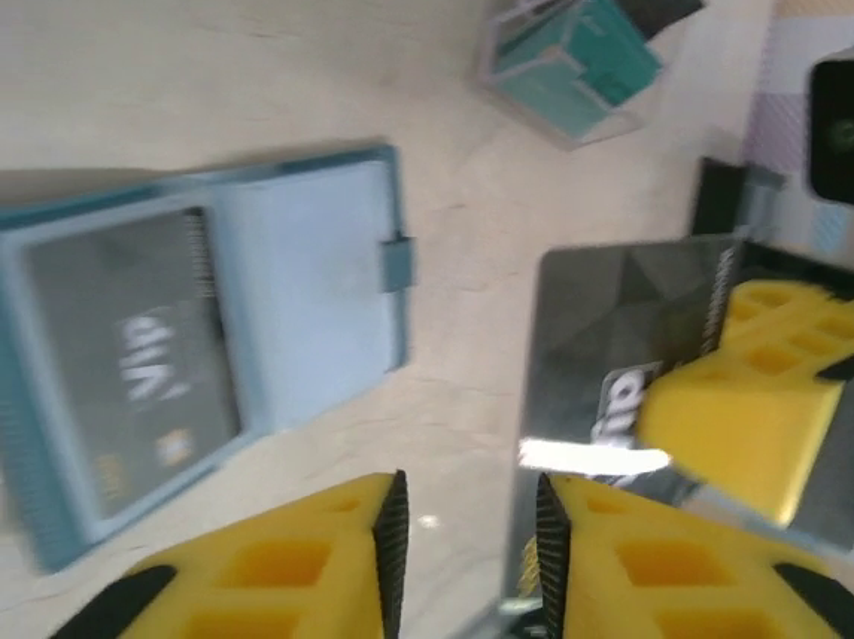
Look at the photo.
Query: Along the line the hand is pointing, how far ahead of the fingertips does the grey card @ (134, 326) lie?
Result: approx. 3.1 inches
Query: Is the black card @ (626, 312) positioned less than 3 inches from the arm's fingertips? (Y/N)
Result: Y
Query: How far is the grey card @ (134, 326) laterally from where the fingertips are?
Result: left: 3.9 inches
Query: What is the remaining forward travel for the fingers to reach the open card holder @ (321, 282)?
Result: approx. 5.2 inches
Query: Is the open card holder @ (321, 282) to the gripper's left or to its right?
Result: left
